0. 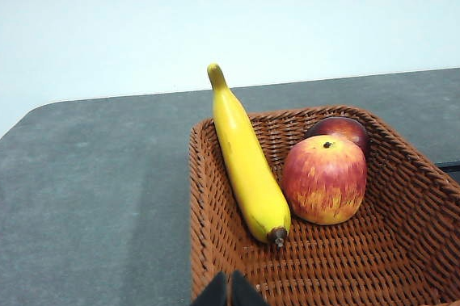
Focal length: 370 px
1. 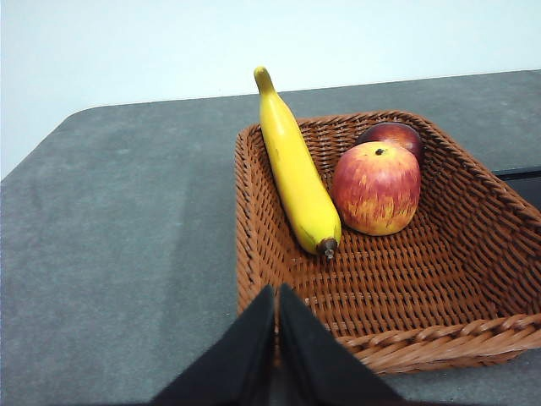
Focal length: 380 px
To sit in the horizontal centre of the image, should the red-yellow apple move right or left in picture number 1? left
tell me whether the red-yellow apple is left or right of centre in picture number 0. right
